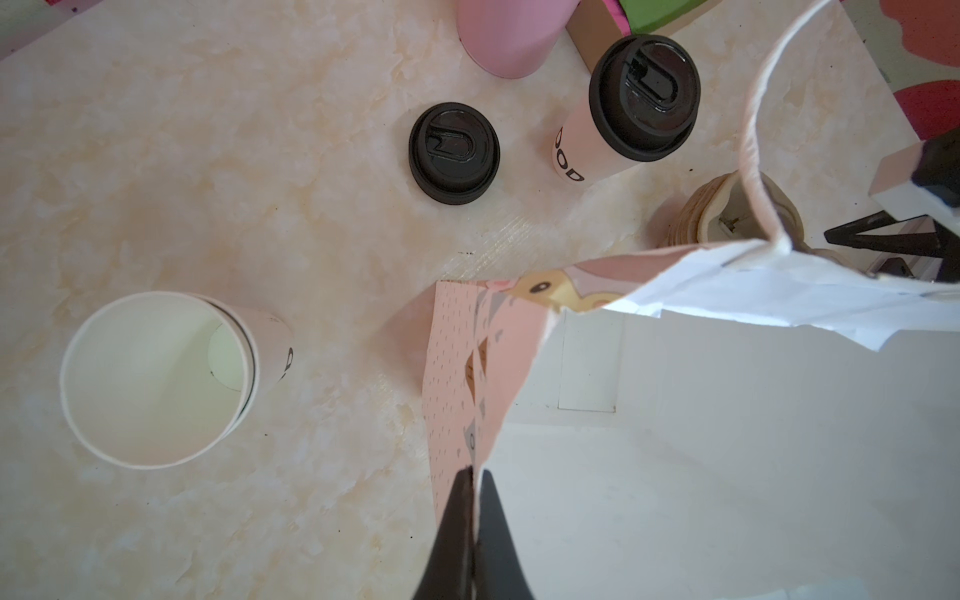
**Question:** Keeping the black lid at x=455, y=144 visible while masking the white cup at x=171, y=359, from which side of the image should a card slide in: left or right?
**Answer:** left

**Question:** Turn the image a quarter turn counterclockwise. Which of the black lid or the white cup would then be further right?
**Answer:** the white cup

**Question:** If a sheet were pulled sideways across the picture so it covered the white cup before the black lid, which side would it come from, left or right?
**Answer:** left

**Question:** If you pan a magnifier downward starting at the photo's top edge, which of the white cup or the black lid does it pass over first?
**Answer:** the black lid

